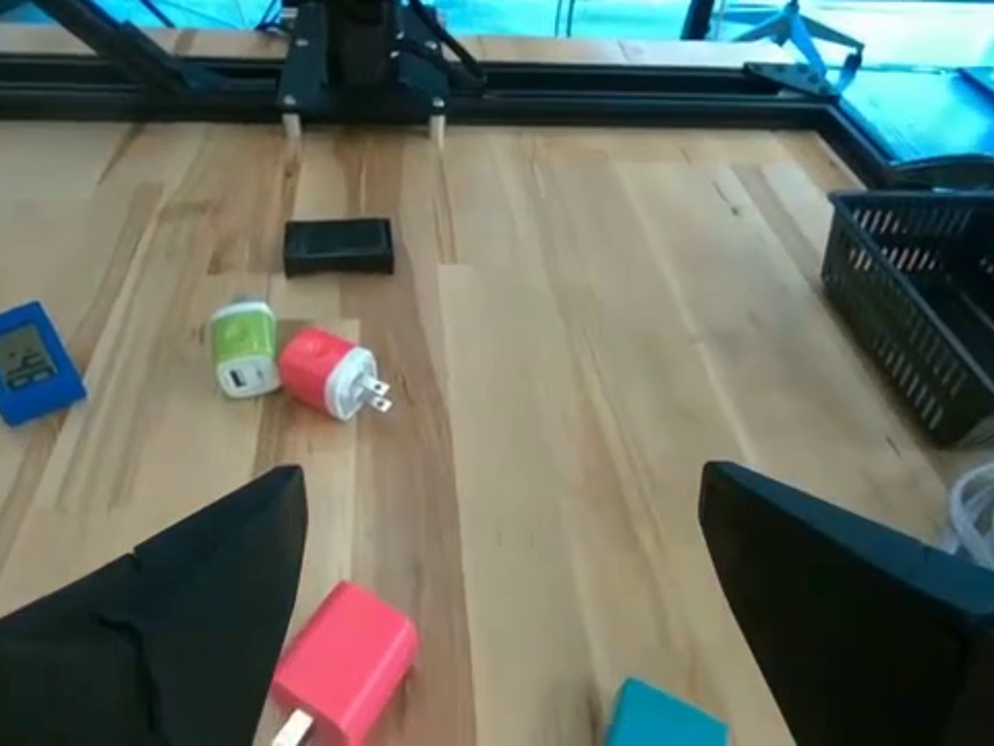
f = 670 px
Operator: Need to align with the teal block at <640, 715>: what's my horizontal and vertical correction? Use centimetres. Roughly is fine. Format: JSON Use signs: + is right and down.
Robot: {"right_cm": 5, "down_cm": 12}
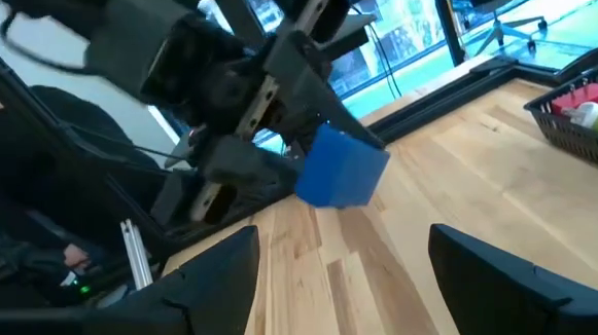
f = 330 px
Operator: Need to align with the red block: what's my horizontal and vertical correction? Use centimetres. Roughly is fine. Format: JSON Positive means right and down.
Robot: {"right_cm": 28, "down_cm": -2}
